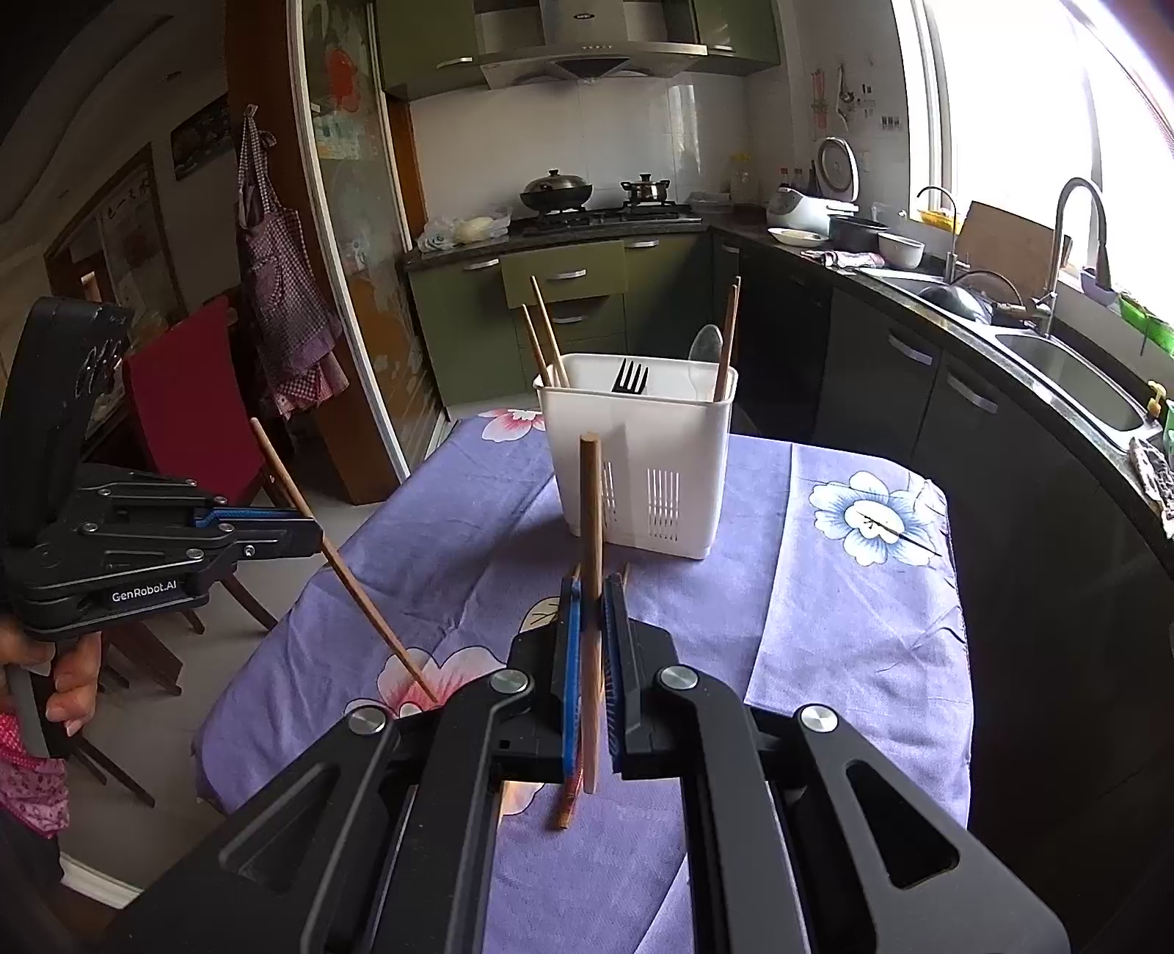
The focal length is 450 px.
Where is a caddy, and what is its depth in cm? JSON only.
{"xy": [639, 456], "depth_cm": 33.2}
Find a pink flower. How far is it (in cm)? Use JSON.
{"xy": [460, 671], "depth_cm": 32.3}
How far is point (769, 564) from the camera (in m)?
0.369
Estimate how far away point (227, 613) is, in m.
1.248
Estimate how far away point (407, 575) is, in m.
0.407
